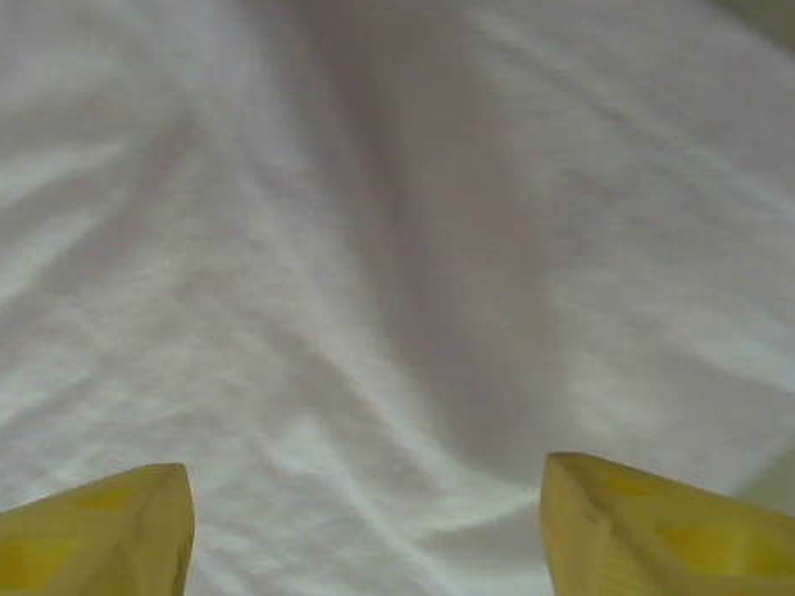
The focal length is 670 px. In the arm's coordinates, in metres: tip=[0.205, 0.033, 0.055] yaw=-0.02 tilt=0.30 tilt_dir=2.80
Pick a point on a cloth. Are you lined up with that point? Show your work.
Cloth: at (256, 152)
Spot straight below the gripper: (428, 334)
Offset right in the image ≈ -0.034 m
Offset up in the image ≈ 0.037 m
Image right, in the arm's axes = (cos(yaw), sin(yaw)) = (cos(-0.02), sin(-0.02)) = (1.000, -0.020)
Image up, in the arm's axes = (-sin(yaw), cos(yaw)) = (0.020, 1.000)
Move = offset right × image right + offset up × image up = -0.034 × (1.000, -0.020) + 0.037 × (0.020, 1.000) = (-0.033, 0.038) m
Goal = tip + move = (0.205, 0.033) + (-0.033, 0.038) = (0.172, 0.071) m
Length of the move = √((-0.033)² + 0.038²) = 0.050 m
Lined up (within 0.02 m)? 0.050 ≥ 0.02, so no
